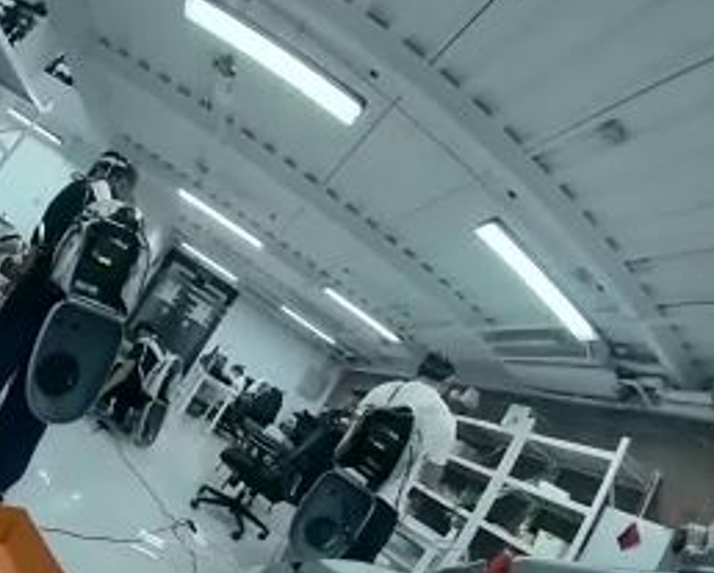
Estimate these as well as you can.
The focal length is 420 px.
- How far does the point at (x=117, y=250) sit from the point at (x=358, y=350)?
A: 2.03 metres
B: 7.23 metres
C: 13.66 metres
D: 3.83 metres
- D
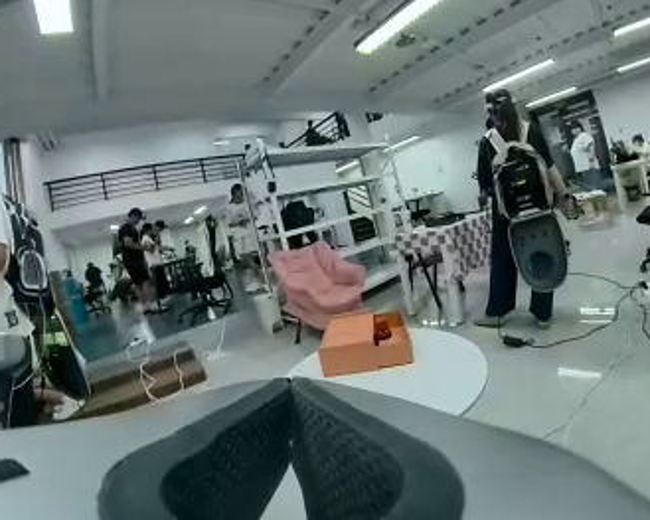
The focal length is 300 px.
- How far does the point at (x=97, y=392) sit from the point at (x=305, y=58)?
A: 2.18 metres
B: 3.82 metres
- B
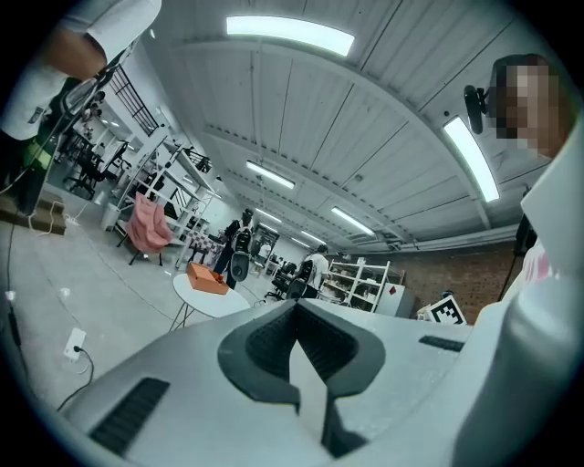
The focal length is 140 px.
- How far does the point at (x=365, y=304) sit from the point at (x=273, y=142)?
A: 4.82 metres
B: 3.02 metres
- A
